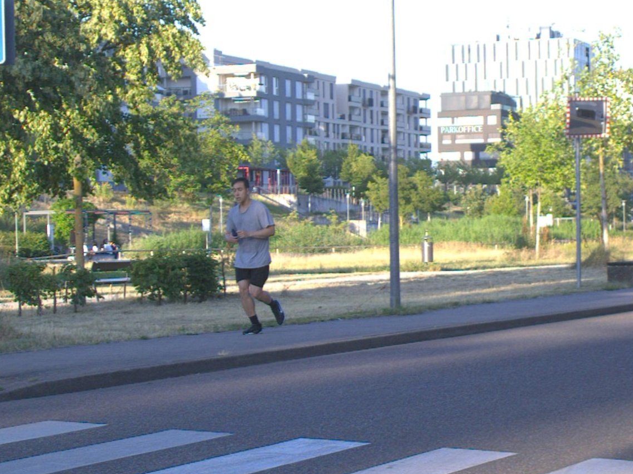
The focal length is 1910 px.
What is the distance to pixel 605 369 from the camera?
60.9 feet

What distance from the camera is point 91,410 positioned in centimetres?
1430

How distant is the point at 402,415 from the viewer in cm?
1425

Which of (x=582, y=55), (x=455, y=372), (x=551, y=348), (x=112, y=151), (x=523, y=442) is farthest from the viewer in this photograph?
(x=582, y=55)

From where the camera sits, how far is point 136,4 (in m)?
30.8

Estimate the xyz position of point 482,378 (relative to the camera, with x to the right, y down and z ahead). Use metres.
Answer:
(1.50, 1.28, 17.39)

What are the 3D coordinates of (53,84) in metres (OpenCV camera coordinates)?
(-2.70, -1.55, 19.55)

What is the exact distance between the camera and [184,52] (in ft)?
104

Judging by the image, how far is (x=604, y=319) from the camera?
26124mm

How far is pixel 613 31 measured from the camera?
4986cm

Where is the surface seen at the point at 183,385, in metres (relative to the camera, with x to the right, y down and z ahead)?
(-1.15, 1.27, 16.46)

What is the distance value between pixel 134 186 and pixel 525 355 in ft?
44.4

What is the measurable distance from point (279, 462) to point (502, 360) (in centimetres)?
792

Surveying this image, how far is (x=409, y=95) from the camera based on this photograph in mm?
25457

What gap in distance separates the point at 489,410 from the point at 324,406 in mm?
1286

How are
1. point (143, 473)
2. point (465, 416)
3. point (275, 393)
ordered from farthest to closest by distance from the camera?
point (275, 393) > point (465, 416) > point (143, 473)

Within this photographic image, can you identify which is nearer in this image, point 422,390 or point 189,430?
point 189,430

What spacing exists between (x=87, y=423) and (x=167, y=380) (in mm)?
3168

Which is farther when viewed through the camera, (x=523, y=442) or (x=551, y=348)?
(x=551, y=348)

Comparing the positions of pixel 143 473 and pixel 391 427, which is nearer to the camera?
pixel 143 473

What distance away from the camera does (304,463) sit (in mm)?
11527

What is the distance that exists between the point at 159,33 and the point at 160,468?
21241mm

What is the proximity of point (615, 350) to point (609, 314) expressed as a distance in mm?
6314
